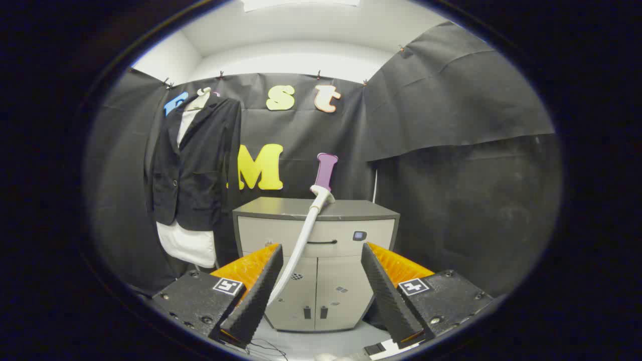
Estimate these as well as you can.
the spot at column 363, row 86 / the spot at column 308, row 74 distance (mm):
445
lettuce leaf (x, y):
No lettuce leaf in view
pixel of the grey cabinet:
column 315, row 260
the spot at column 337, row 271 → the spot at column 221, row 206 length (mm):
486
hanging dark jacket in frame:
True
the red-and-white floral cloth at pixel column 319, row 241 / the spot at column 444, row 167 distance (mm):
Can't see any red-and-white floral cloth
